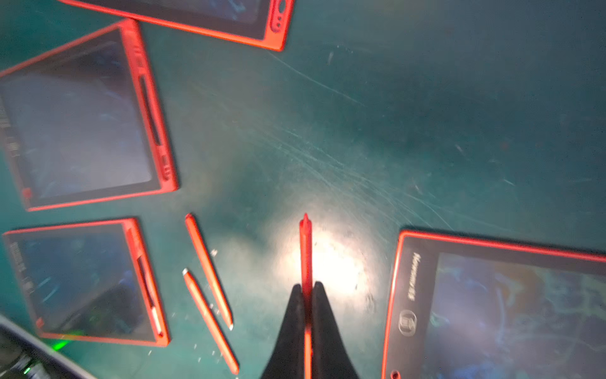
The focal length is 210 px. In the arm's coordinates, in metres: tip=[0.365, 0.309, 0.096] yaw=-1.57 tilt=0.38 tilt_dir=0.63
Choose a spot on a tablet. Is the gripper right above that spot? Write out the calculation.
Tablet: at (491, 311)
Spot straight below the gripper: (327, 226)
Error right in the image ~ 0.123 m
Error up in the image ~ -0.051 m
Image right, in the arm's axes = (cos(yaw), sin(yaw)) = (cos(-1.57), sin(-1.57)) = (0.001, -1.000)
Image up, in the arm's axes = (-sin(yaw), cos(yaw)) = (1.000, 0.001)
Move = error right * image right + error up * image up = 0.123 * (0.001, -1.000) + (-0.051) * (1.000, 0.001) = (-0.051, -0.123) m
Target = tip + move = (0.365, 0.309) + (-0.051, -0.123) = (0.314, 0.186) m
Distance to move = sqrt((-0.051)**2 + (-0.123)**2) = 0.133 m
Lined up (within 0.02 m)? 0.133 >= 0.02, so no
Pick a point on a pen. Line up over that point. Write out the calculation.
Pen: at (305, 250)
Spot straight below the gripper: (327, 226)
Error right in the image ~ 0.001 m
Error up in the image ~ 0.026 m (measured parallel to the ground, though from here the point appears below the landing spot)
Image right, in the arm's axes = (cos(yaw), sin(yaw)) = (cos(-1.57), sin(-1.57)) = (0.001, -1.000)
Image up, in the arm's axes = (-sin(yaw), cos(yaw)) = (1.000, 0.001)
Move = error right * image right + error up * image up = 0.001 * (0.001, -1.000) + 0.026 * (1.000, 0.001) = (0.026, -0.001) m
Target = tip + move = (0.365, 0.309) + (0.026, -0.001) = (0.391, 0.308) m
Distance to move = sqrt(0.026**2 + (-0.001)**2) = 0.026 m
Lined up already (within 0.02 m)? 0.026 >= 0.02, so no
